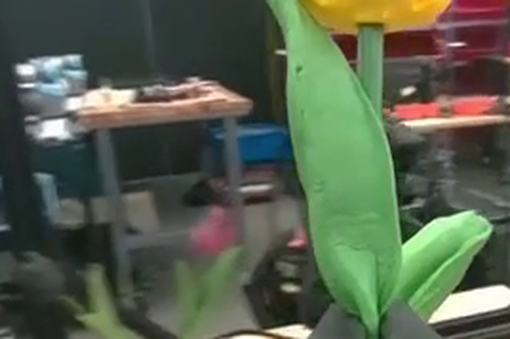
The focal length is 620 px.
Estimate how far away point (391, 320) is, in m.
0.10
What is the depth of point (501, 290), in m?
1.10
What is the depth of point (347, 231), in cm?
10.3
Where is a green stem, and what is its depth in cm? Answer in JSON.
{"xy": [372, 33], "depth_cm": 10.8}
